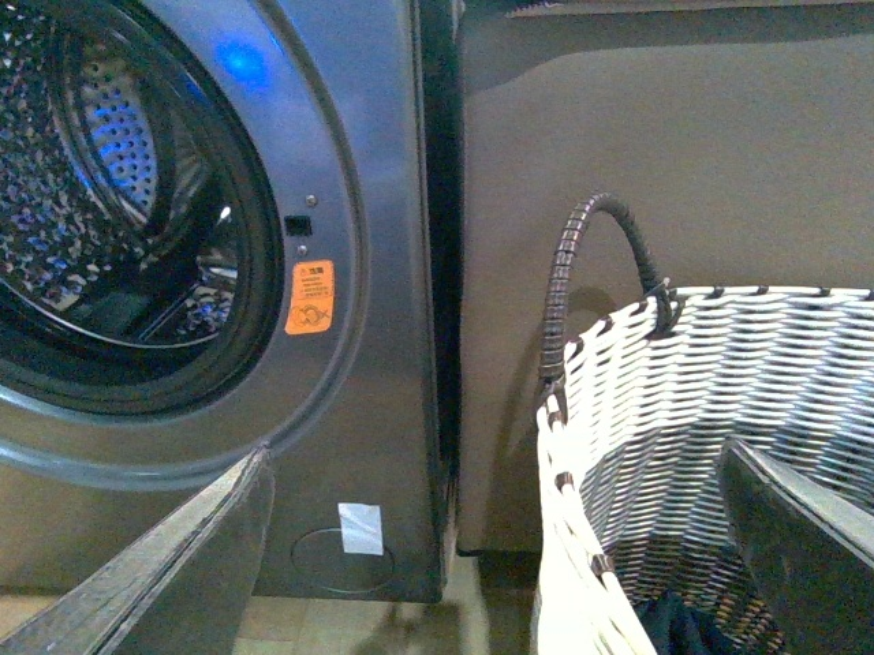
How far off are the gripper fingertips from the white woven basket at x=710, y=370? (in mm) Roughly 360 mm.
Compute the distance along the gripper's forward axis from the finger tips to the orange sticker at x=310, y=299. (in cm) Roughly 30.0 cm.
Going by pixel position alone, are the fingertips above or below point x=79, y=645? Above.
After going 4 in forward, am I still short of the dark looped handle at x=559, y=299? Yep.
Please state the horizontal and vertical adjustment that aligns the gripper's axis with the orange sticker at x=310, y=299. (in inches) Left 4.2 in; down 4.6 in.
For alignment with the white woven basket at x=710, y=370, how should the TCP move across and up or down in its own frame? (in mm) Right 194 mm; down 156 mm.
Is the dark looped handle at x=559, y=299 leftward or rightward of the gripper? Right.
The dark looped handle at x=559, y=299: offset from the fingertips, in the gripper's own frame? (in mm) Right 52 mm; down 51 mm; forward 167 mm.
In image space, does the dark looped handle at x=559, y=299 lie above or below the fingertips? Above.
